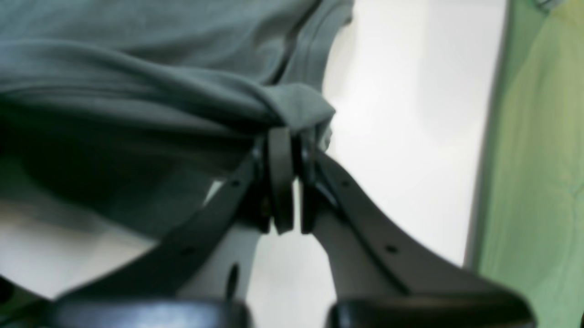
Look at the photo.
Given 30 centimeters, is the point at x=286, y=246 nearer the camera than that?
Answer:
Yep
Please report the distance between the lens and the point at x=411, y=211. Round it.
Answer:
~25 centimeters
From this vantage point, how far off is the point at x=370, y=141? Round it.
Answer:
~25 centimeters
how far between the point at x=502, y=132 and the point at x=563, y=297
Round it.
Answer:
~19 centimeters
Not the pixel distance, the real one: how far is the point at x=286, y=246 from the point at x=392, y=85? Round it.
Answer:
~19 centimeters
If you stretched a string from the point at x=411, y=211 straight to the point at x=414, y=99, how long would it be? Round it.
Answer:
~12 centimeters
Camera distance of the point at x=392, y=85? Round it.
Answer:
~26 centimeters
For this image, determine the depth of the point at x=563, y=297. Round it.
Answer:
~27 centimeters
